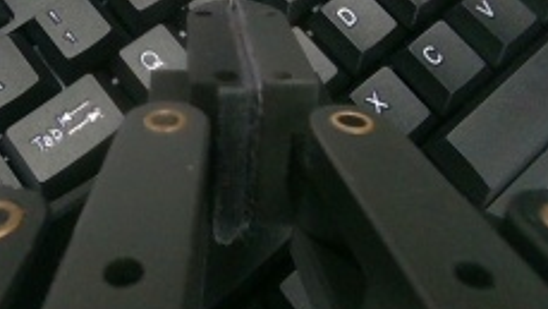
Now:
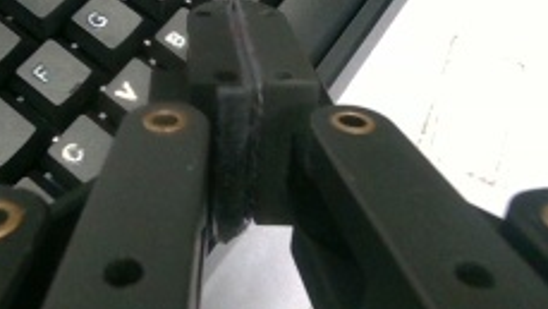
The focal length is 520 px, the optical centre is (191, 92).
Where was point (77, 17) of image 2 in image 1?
out of view
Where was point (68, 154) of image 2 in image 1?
[430, 54]
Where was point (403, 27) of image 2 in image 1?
out of view
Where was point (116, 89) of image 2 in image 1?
[477, 3]
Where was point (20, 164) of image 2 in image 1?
[377, 54]
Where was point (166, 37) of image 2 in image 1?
out of view
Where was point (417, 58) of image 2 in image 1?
out of view
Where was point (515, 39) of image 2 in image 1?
out of view
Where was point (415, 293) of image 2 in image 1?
on the gripper
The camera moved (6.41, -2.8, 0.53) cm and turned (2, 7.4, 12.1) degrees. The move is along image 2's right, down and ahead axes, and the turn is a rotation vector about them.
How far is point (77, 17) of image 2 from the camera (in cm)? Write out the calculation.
Same point in image 1: out of view, so can't triangulate
Depth by eye ≈ 13.2 cm
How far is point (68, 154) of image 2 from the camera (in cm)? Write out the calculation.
Same point in image 1: (430, 54)
Lens distortion: small
Without the rotation = (430, 54) rotated by (-2, -7.4, -12.1) degrees = (342, 34)
Parallax in x = 342 - 68 = 274 px
Pixels from centre = 342 - 191 = 151 px
Depth = (focal length · move right - pixels from centre · move ahead) / parallax = (520 · 6.41 - 151 · 0.53) / 274 = (3333.2 - 80.03) / 274 = 3253.17 / 274 = 11.9 cm
